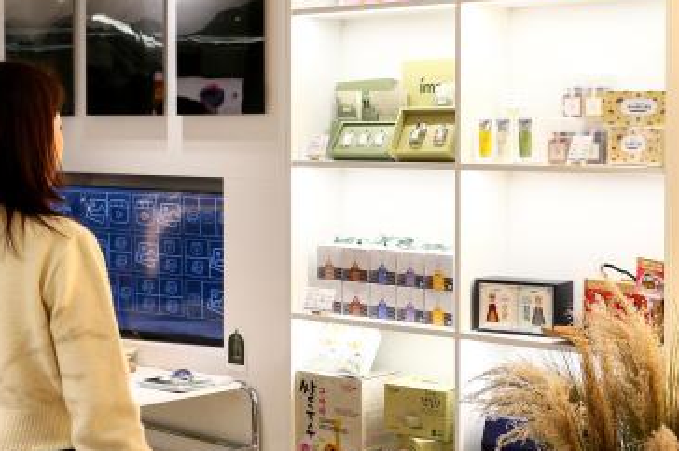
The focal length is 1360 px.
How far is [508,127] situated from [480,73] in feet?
0.63

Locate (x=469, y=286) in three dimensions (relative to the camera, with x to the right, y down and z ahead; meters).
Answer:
(0.37, 0.17, 3.91)

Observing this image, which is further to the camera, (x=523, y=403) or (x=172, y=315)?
(x=172, y=315)

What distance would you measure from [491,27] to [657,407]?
1412 mm

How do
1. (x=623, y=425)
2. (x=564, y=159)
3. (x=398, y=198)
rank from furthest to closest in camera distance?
1. (x=398, y=198)
2. (x=564, y=159)
3. (x=623, y=425)

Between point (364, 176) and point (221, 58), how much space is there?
1.99 ft

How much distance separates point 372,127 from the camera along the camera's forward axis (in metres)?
4.17

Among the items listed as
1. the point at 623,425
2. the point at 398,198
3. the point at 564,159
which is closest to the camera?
the point at 623,425

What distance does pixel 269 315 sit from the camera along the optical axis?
4400 mm

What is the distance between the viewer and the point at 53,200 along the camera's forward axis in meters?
2.49

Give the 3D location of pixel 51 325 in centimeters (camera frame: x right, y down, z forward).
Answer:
(-51, 18, 238)

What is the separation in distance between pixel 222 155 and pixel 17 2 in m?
1.16

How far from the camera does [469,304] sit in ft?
12.8

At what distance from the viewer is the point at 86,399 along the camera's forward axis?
2.36 meters

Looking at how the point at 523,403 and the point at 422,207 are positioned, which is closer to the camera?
the point at 523,403

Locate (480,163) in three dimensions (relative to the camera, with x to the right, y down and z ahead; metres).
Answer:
(0.40, -0.18, 3.84)

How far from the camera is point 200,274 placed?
4.62 m

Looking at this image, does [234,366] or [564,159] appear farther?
[234,366]

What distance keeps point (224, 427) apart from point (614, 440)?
74.6 inches

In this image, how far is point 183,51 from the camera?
4542 millimetres

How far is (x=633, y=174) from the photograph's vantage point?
12.0 feet

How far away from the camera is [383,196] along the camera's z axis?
14.4ft

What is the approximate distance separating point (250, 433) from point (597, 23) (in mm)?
1734
